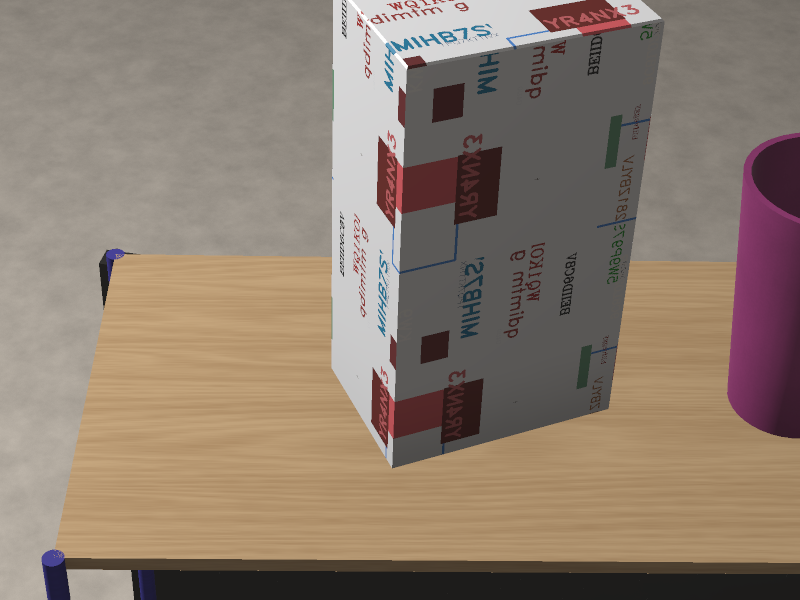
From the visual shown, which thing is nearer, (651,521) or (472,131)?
(472,131)

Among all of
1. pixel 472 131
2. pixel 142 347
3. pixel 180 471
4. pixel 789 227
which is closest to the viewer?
pixel 472 131

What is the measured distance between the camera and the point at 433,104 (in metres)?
0.54

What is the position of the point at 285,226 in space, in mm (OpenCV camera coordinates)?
(-193, -124, 2714)

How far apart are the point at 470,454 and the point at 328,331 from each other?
0.10m

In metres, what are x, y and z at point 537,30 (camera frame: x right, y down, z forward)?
(0.046, -0.091, 0.545)

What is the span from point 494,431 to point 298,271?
13.9 cm

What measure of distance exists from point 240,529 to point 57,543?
0.07 meters

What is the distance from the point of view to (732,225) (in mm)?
2755

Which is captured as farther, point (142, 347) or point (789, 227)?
point (142, 347)

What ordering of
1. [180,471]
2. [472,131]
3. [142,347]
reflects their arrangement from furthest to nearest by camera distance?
[142,347] → [180,471] → [472,131]

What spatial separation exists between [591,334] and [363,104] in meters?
0.14

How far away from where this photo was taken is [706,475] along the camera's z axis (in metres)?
0.63

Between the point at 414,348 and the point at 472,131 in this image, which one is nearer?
the point at 472,131

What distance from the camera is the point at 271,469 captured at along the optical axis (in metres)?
0.63

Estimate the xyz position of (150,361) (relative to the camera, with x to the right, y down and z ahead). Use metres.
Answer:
(-0.105, 0.026, 0.679)

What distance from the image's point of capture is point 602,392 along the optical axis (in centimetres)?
65.5

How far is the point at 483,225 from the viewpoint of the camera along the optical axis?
576 mm

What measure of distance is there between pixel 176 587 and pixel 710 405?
985 mm

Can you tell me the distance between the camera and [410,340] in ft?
1.95

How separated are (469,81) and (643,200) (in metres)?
2.31

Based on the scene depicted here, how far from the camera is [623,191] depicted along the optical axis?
1.948 feet

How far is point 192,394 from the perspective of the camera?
0.66m
